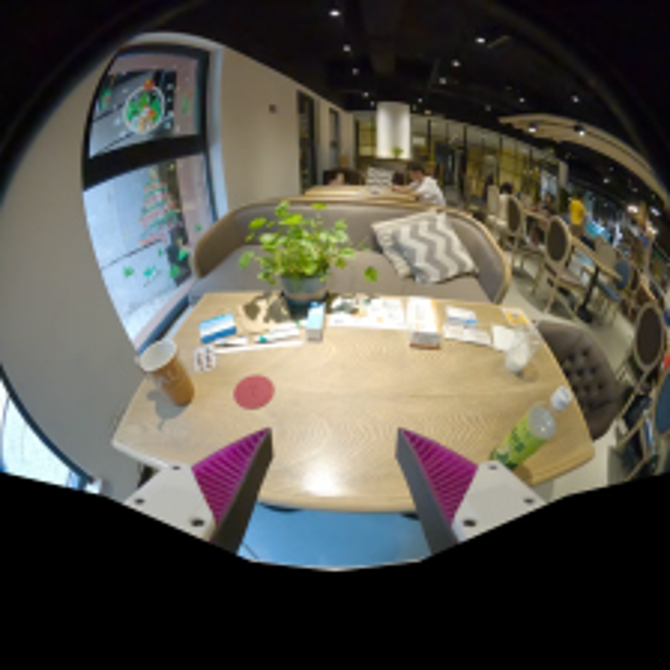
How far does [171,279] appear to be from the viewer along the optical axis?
1.381m

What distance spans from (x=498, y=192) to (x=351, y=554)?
4.328 meters

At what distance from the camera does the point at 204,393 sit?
1.710 ft

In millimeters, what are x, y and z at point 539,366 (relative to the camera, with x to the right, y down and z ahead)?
(575, 93, 565)

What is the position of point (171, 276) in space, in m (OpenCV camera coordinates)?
(-1.037, -0.358, 1.380)

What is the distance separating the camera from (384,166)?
13.078 ft

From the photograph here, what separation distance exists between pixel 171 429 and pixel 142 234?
1189 millimetres

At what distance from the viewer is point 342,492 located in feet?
1.213

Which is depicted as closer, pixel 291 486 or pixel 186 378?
pixel 291 486

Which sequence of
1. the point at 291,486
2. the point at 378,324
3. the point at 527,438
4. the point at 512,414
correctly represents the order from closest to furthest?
the point at 527,438 < the point at 291,486 < the point at 512,414 < the point at 378,324

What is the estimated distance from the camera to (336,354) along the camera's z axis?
0.623 meters

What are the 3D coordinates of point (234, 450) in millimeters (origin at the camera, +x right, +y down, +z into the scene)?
(-51, 58, 114)

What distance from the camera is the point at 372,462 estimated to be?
0.412 m

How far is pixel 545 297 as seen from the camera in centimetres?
225.3

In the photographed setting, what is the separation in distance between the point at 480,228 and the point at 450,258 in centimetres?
34.4

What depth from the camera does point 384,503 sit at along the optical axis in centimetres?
35.0

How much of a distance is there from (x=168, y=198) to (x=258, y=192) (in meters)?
1.136

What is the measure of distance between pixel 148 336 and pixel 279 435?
122.7cm

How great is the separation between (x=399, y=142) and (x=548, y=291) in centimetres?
386.2

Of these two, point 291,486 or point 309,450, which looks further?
point 309,450

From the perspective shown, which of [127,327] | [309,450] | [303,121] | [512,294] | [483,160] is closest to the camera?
[309,450]

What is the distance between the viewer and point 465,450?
415 millimetres

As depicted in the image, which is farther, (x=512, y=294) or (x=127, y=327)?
(x=512, y=294)
